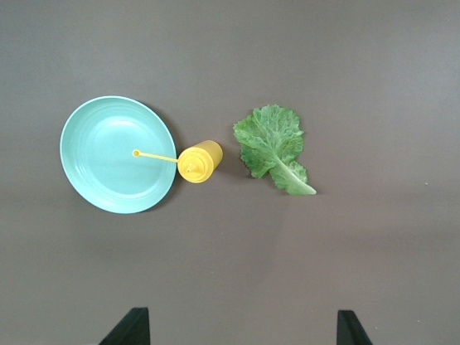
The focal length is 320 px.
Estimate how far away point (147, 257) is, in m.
0.612
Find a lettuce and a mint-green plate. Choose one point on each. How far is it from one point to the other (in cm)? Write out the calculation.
Lettuce: at (268, 134), depth ≈ 53.6 cm
Mint-green plate: at (108, 128), depth ≈ 54.8 cm
Difference across the image ≈ 27.5 cm
Depth difference = 54.8 - 53.6 = 1.2 cm
Straight-line distance = √(difference across the image² + depth difference²) = √(27.5² + 1.2²) = 27.5 cm
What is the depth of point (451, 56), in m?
0.520
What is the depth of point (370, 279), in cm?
61.7
